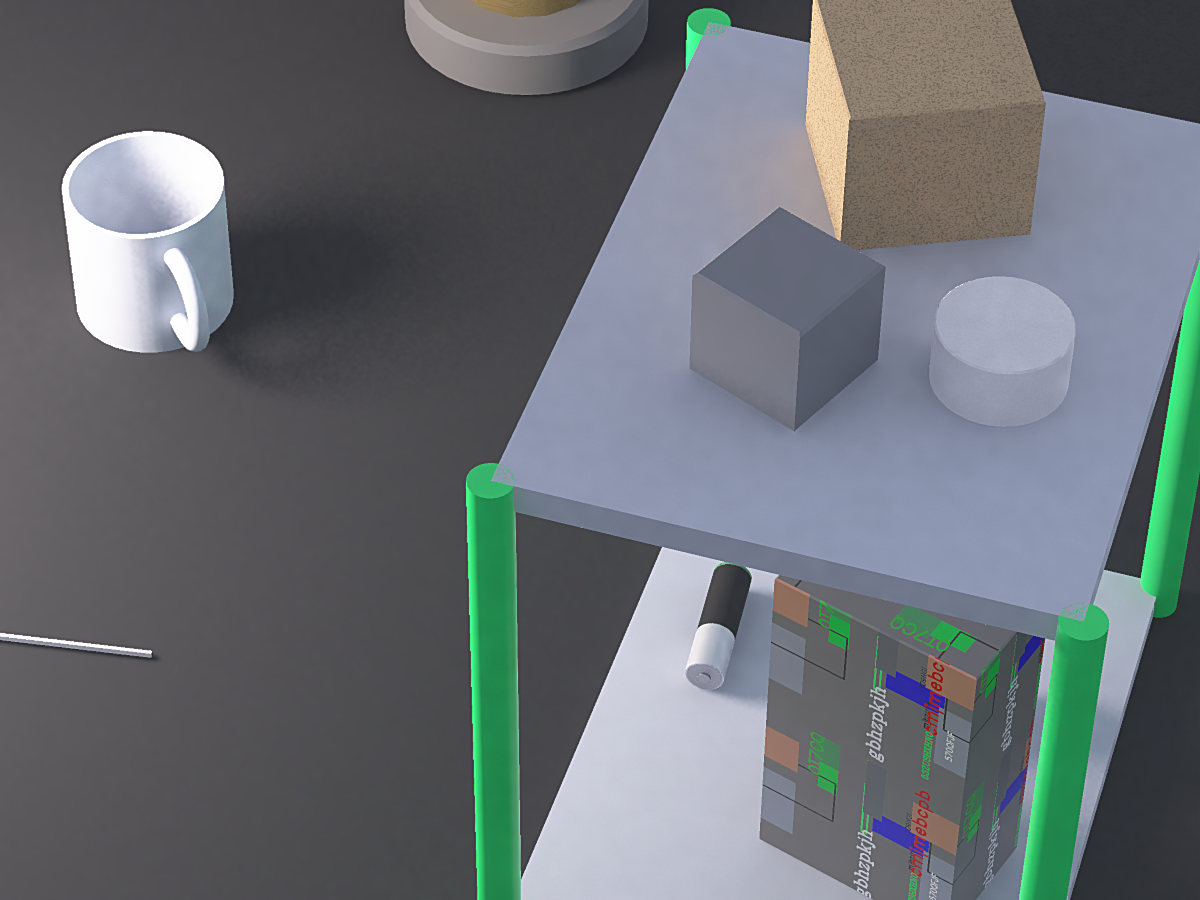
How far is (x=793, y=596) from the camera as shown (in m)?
1.538

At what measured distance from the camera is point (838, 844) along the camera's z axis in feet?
5.336

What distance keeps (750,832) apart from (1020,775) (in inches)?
5.04

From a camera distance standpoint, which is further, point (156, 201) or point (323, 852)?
point (156, 201)

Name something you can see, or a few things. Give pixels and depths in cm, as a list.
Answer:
- cylinder (1002, 351): 143.3 cm
- battery (718, 626): 172.4 cm

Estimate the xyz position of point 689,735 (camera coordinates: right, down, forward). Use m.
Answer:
(0.041, 0.129, 1.702)

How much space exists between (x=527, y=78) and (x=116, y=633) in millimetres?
430

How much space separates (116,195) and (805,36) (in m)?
0.406

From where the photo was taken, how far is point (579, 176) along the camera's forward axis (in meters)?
1.990

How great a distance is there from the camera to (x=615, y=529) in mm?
1422

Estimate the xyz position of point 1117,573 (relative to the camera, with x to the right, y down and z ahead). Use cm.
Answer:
(24.5, 5.8, 177.4)

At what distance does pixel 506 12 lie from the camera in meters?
2.028

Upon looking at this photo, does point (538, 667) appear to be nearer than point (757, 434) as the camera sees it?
No

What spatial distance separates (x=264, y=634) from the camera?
1.762 meters

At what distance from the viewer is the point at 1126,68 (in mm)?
3068

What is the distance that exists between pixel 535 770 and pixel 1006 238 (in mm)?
353

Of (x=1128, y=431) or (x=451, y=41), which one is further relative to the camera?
(x=451, y=41)

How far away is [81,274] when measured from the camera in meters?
1.878
